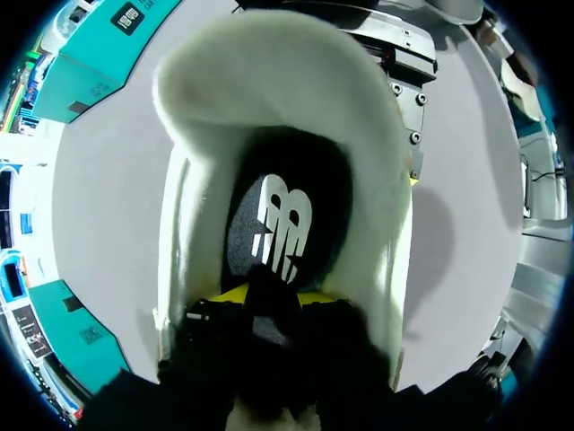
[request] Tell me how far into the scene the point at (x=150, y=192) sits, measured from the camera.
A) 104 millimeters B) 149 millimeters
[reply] B) 149 millimeters
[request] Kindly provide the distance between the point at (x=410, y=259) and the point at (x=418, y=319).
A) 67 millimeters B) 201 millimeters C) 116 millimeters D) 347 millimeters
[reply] A) 67 millimeters
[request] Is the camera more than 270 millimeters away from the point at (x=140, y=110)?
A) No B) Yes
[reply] A) No
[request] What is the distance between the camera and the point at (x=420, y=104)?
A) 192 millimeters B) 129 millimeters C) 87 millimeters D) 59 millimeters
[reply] D) 59 millimeters
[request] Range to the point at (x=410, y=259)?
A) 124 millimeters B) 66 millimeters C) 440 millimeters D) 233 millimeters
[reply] A) 124 millimeters
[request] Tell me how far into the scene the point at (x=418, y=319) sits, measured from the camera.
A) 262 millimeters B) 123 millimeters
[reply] B) 123 millimeters
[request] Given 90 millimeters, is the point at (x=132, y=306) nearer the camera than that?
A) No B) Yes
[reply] A) No
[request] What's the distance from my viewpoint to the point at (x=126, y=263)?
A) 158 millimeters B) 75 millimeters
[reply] A) 158 millimeters
